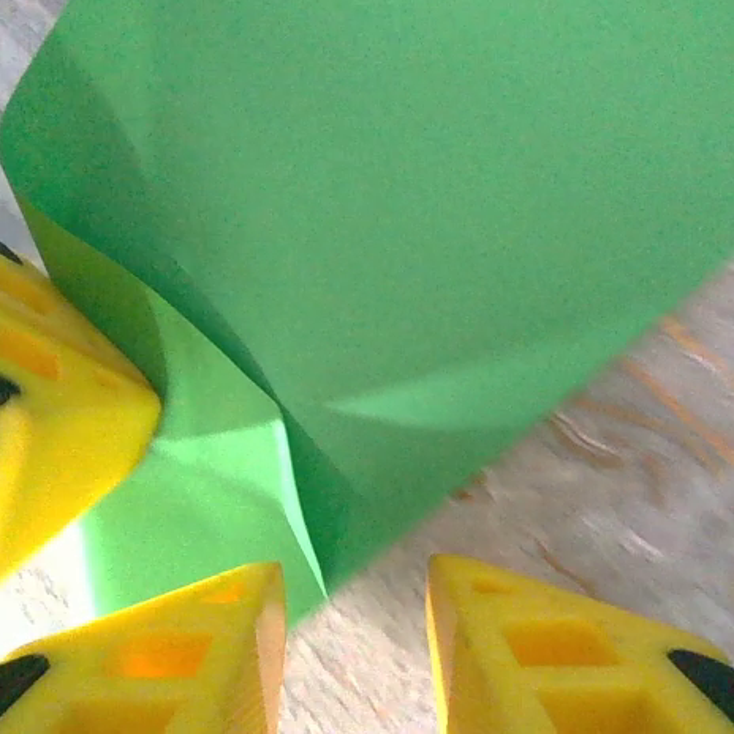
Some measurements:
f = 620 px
<question>Shift needed to aim at the green paper seen at (419, 195), excluding any forward motion?</question>
<answer>right by 1.0 cm and up by 5.4 cm</answer>
<question>Could you estimate how far the green paper seen at (419, 195) is from the camera?</question>
<answer>9.4 cm</answer>
